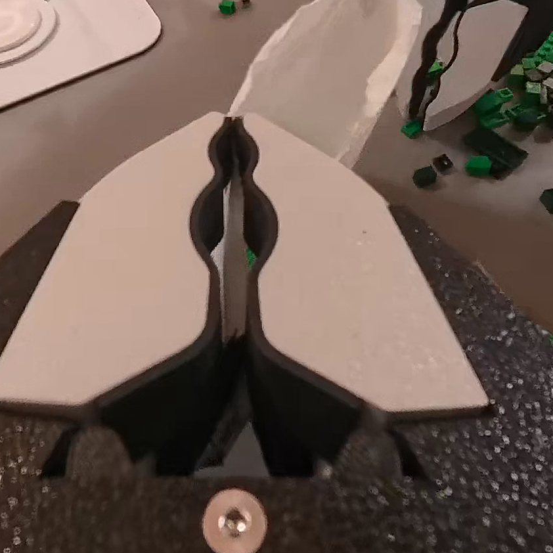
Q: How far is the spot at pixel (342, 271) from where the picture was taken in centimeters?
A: Its depth is about 8.5 cm.
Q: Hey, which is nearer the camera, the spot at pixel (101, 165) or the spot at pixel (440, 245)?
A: The spot at pixel (440, 245) is closest.
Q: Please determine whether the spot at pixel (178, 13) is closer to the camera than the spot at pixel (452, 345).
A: Nope
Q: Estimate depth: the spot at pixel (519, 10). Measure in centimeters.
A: About 23.6 cm.
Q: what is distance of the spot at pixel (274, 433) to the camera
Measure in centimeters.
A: I'd estimate 25.1 cm.
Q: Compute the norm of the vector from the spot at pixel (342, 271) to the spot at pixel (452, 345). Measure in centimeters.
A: roughly 1.8 cm
